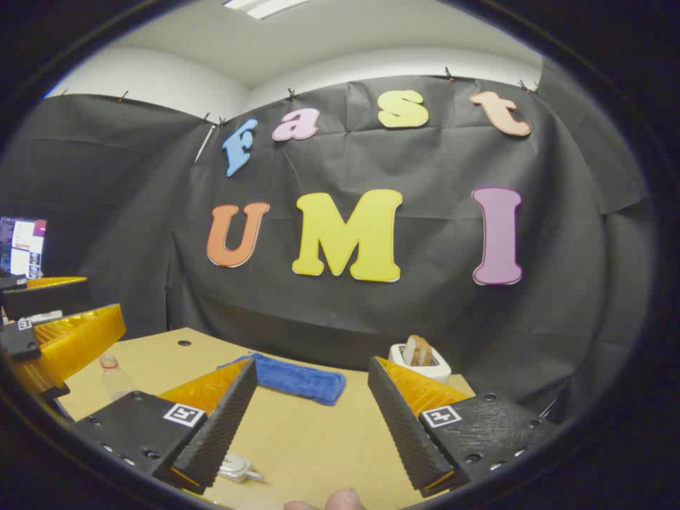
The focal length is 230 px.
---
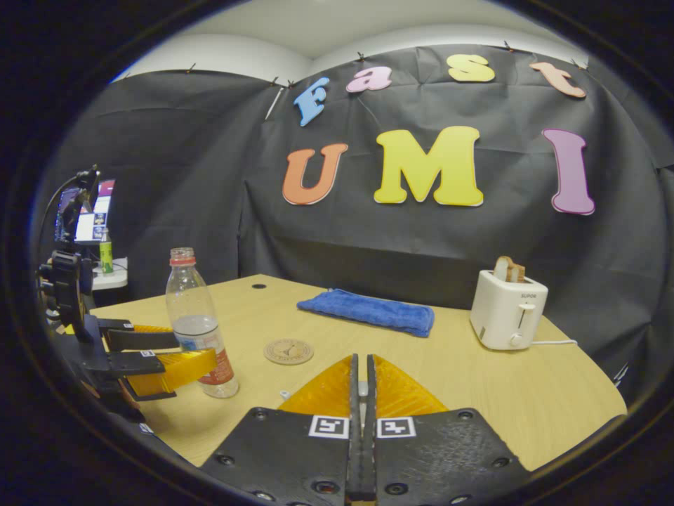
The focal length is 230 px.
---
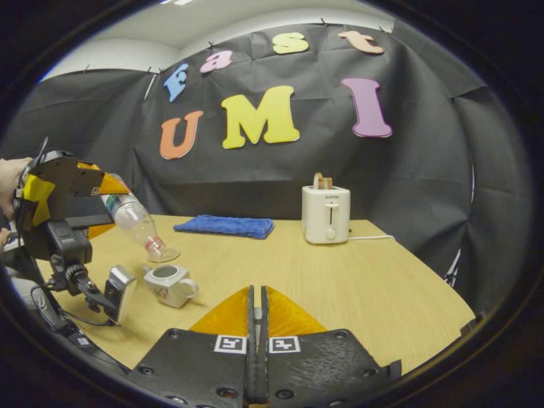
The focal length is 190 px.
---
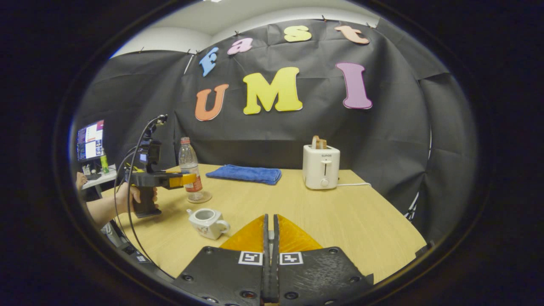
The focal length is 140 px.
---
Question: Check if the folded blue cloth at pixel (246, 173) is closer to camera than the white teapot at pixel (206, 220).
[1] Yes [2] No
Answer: 2

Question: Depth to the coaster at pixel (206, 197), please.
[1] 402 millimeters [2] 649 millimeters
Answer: 1

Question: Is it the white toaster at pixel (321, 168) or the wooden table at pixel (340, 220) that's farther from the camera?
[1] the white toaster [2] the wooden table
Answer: 1

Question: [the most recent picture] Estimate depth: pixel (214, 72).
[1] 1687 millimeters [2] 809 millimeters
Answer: 2

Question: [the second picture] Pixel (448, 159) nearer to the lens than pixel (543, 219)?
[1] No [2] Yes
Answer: 1

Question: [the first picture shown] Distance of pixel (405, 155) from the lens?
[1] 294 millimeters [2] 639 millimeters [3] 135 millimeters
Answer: 2

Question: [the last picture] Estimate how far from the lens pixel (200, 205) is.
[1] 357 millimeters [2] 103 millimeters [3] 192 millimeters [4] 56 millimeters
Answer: 1

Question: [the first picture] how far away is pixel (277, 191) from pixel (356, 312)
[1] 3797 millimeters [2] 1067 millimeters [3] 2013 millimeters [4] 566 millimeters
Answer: 4

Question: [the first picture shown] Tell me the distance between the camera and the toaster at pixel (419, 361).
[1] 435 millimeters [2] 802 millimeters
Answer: 1

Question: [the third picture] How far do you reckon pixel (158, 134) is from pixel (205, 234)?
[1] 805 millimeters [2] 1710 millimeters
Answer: 1

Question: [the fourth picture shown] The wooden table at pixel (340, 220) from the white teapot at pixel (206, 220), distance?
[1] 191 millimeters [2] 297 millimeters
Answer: 2

